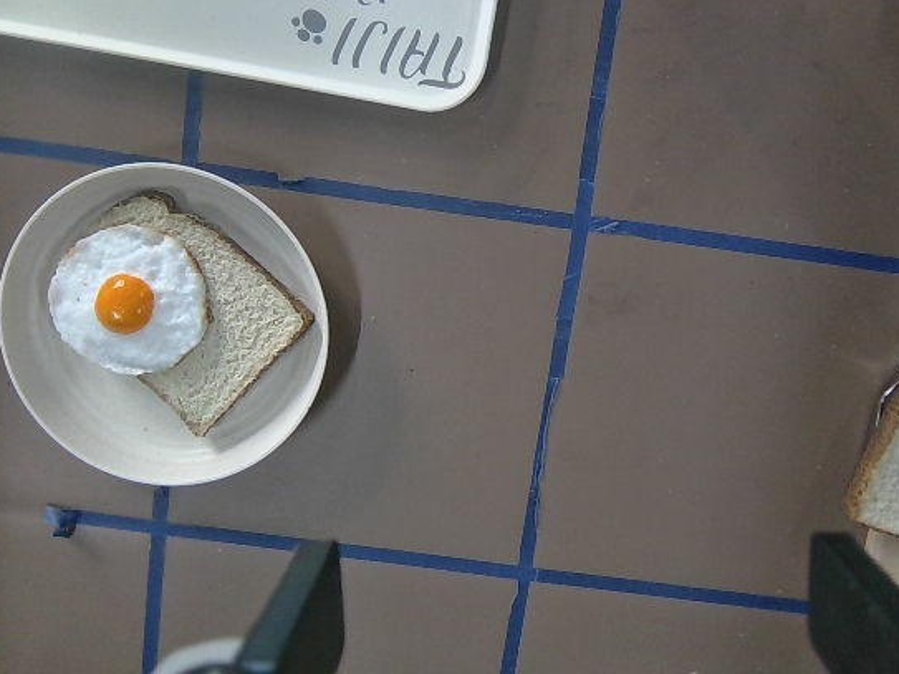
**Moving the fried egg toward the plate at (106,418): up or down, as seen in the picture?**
down

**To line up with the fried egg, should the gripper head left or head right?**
left

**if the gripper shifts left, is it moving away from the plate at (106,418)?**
no

